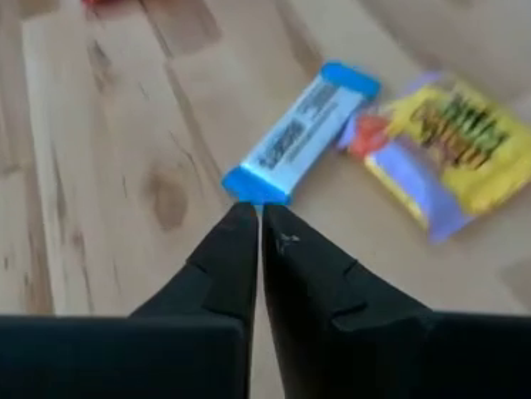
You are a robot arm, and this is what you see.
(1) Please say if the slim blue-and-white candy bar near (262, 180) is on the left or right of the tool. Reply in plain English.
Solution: Horizontally, the slim blue-and-white candy bar near (262, 180) is offset from the gripper to the right.
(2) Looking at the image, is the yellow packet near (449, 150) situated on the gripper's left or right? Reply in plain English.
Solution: Relative to the end effector, the yellow packet near (449, 150) falls on the right.
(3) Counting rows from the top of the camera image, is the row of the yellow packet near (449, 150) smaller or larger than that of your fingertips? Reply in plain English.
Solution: The row number is smaller for the yellow packet near (449, 150).
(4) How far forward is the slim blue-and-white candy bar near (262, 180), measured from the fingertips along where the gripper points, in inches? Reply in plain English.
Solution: In the gripper's forward direction, the gap from the tips to the slim blue-and-white candy bar near (262, 180) measures 4.1in.
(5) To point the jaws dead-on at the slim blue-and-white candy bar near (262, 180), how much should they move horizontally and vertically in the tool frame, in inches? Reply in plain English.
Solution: The alignment correction needed for the slim blue-and-white candy bar near (262, 180) in the gripper frame is 0.4in to the right and 1.4in down.
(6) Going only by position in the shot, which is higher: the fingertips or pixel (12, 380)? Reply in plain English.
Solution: In the shot, the fingertips appear higher than pixel (12, 380).
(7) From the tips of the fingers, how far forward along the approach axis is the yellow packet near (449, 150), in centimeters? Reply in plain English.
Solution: To be level with the yellow packet near (449, 150), the gripper must still advance 9.7cm.
